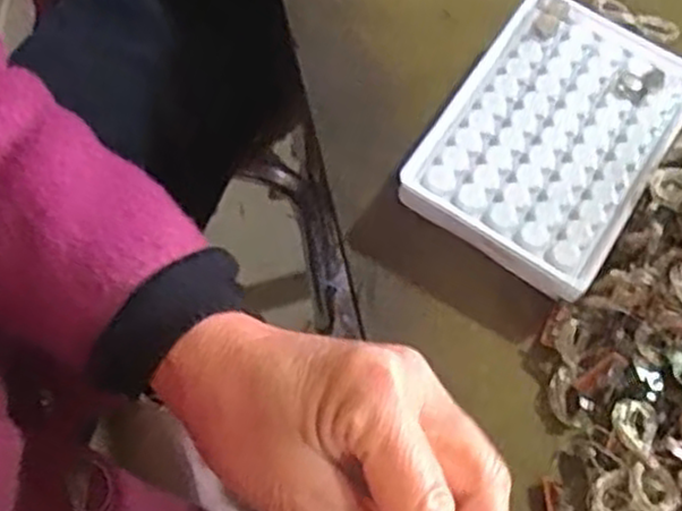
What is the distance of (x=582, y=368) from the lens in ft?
1.12

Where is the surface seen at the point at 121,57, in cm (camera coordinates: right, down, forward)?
(-14.7, -13.4, 55.5)

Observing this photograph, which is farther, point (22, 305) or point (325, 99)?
point (325, 99)

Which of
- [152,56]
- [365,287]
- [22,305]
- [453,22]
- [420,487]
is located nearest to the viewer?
[420,487]

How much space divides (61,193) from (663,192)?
0.817 feet

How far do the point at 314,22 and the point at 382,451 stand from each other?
249 millimetres

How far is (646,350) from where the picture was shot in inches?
13.06

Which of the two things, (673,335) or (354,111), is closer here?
(673,335)

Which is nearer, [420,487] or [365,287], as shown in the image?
[420,487]

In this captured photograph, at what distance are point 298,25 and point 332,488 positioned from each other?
25.0cm

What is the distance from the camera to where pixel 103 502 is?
424mm

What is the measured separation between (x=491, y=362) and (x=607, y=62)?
0.500ft

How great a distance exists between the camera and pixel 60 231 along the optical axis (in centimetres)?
31.5

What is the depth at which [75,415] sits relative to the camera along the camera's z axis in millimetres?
426

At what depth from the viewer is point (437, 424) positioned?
0.918 ft

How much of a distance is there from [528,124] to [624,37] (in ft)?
0.23

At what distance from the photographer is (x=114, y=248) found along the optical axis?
31.2cm

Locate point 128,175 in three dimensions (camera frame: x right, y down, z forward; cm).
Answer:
(-9.0, -3.4, 35.1)

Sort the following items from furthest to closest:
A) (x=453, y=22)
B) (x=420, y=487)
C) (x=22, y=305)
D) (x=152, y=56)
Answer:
1. (x=152, y=56)
2. (x=453, y=22)
3. (x=22, y=305)
4. (x=420, y=487)

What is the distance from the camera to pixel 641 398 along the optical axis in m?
0.33

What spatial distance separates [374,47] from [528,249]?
14.4 centimetres

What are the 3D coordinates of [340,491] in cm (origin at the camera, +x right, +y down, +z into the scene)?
(0.0, 7.8, 26.8)

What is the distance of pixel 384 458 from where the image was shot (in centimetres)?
25.8
